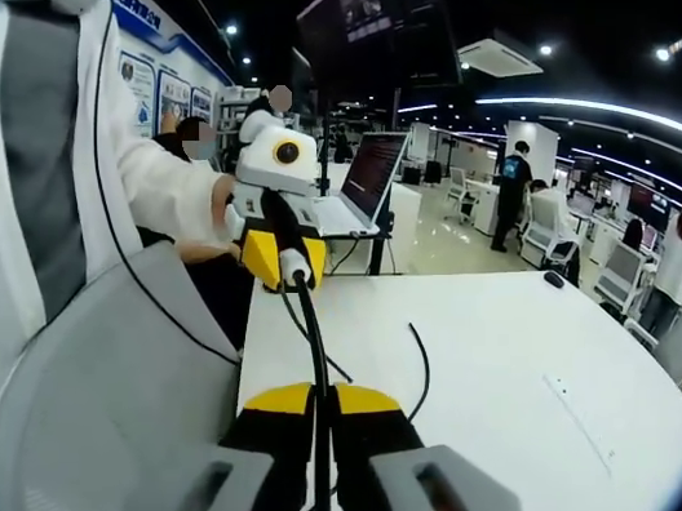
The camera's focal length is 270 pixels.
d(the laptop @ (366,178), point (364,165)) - 61 mm
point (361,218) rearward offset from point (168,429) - 481 mm
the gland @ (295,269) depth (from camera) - 184 mm
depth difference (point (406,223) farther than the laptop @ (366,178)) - 1456 mm
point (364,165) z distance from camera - 765 mm
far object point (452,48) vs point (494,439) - point (452,48)
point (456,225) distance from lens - 4124 mm
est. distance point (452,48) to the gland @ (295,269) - 501 mm
